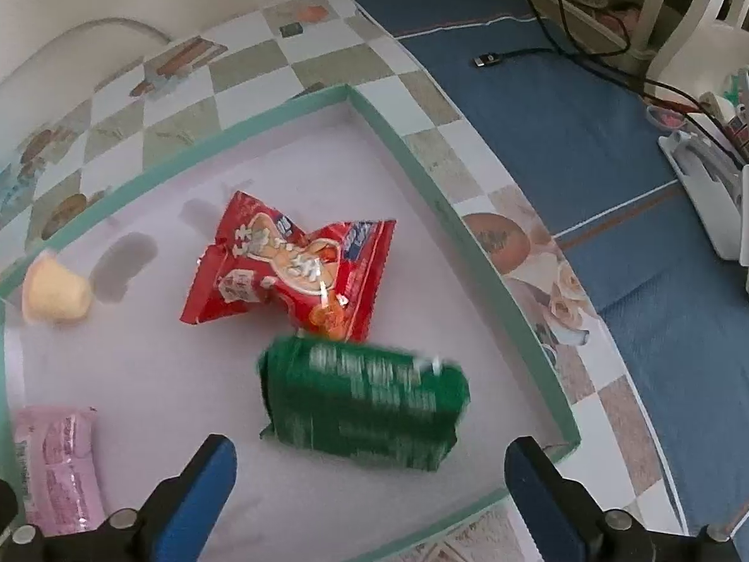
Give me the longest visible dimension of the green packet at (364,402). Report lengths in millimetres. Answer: 74 millimetres
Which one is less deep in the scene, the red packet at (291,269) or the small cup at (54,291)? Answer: the red packet
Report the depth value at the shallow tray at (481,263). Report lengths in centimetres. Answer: 16.6 centimetres
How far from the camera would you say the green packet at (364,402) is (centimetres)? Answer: 13.5 centimetres
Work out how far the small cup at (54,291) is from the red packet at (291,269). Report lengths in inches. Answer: 6.2 inches
